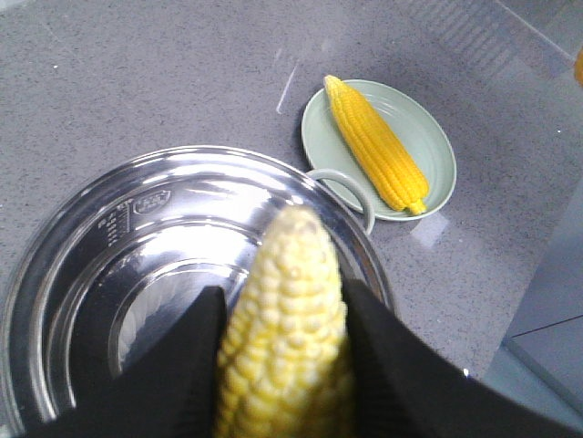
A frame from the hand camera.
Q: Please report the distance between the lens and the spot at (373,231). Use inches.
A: roughly 19.5 in
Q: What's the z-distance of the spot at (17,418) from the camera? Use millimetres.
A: roughly 219 mm
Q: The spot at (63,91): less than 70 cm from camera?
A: yes
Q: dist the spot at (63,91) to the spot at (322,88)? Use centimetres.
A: roughly 28.2 cm
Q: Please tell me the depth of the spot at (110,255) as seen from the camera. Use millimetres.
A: roughly 329 mm
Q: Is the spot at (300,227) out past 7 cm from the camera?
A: yes
